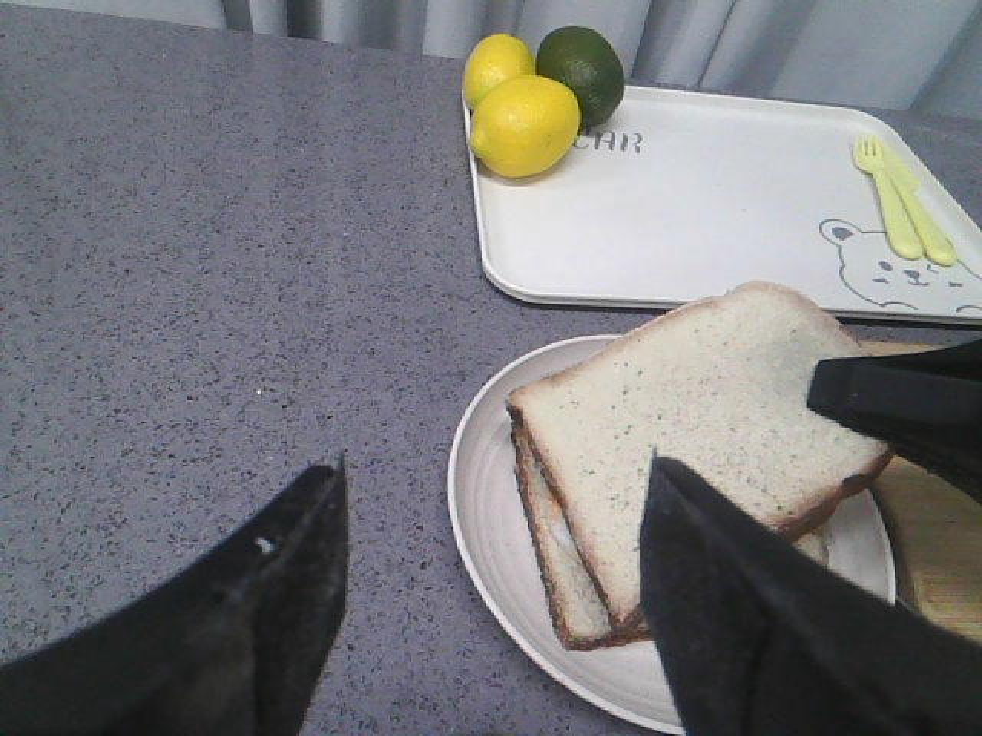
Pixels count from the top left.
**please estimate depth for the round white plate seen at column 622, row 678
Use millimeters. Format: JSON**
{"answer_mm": 297}

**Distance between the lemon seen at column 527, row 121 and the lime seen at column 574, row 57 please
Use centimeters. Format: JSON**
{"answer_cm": 9.0}

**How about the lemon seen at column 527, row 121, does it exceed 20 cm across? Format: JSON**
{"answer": false}

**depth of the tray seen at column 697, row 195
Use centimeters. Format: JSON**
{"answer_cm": 55.8}

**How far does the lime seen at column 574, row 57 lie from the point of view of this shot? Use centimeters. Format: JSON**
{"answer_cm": 54.6}

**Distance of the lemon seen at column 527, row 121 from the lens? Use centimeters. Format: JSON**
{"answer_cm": 49.2}

